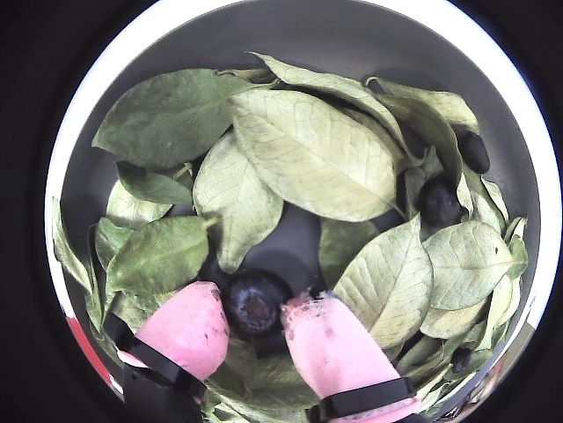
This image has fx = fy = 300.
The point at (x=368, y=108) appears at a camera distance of 102mm.
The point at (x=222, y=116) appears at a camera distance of 103mm.
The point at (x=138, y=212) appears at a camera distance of 109mm.
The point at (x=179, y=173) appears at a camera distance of 108mm.
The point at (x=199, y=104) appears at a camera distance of 102mm.
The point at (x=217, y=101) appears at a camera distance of 102mm.
